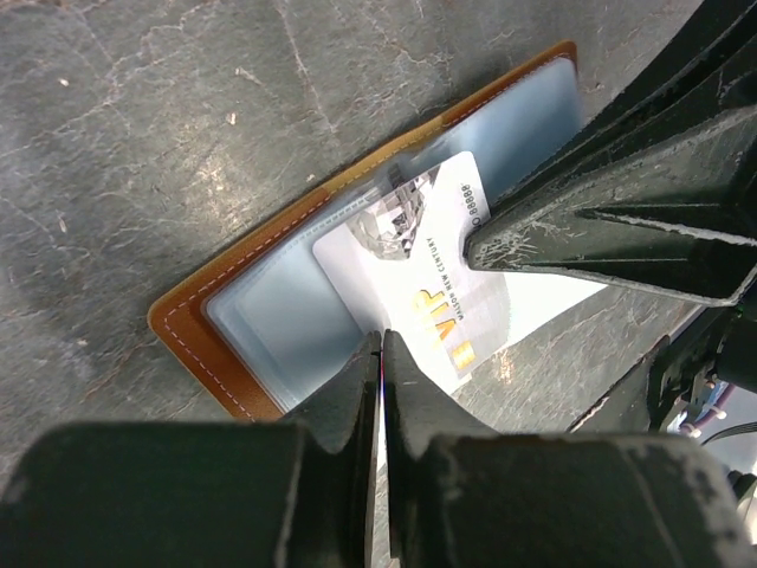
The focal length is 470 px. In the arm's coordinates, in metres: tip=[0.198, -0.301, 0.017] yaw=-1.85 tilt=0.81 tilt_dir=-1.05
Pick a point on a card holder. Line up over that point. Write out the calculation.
Card holder: at (195, 326)
Going straight down, the gripper lands at: (360, 335)
Offset right in the picture ≈ -0.053 m
Offset up in the picture ≈ 0.019 m
Picture right, in the arm's axes = (cos(yaw), sin(yaw)) = (cos(-1.85), sin(-1.85)) = (-0.276, -0.961)
Picture up, in the arm's axes = (-sin(yaw), cos(yaw)) = (0.961, -0.276)
Move = offset right × picture right + offset up × picture up = -0.053 × (-0.276, -0.961) + 0.019 × (0.961, -0.276) = (0.033, 0.046) m
New position = tip + move = (0.198, -0.301) + (0.033, 0.046) = (0.231, -0.255) m
Length of the move = √(0.033² + 0.046²) = 0.057 m
Lined up before the move (within 0.02 m)? 0.057 ≥ 0.02, so no
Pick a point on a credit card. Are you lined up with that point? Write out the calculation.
Credit card: at (402, 285)
Going straight down, the gripper lands at: (360, 335)
Offset right in the picture ≈ 0.007 m
Offset up in the picture ≈ 0.020 m
Picture right, in the arm's axes = (cos(yaw), sin(yaw)) = (cos(-1.85), sin(-1.85)) = (-0.276, -0.961)
Picture up, in the arm's axes = (-sin(yaw), cos(yaw)) = (0.961, -0.276)
Move = offset right × picture right + offset up × picture up = 0.007 × (-0.276, -0.961) + 0.020 × (0.961, -0.276) = (0.017, -0.012) m
New position = tip + move = (0.198, -0.301) + (0.017, -0.012) = (0.215, -0.313) m
Length of the move = √(0.017² + (-0.012)²) = 0.021 m
Lined up (within 0.02 m)? 0.021 ≥ 0.02, so no
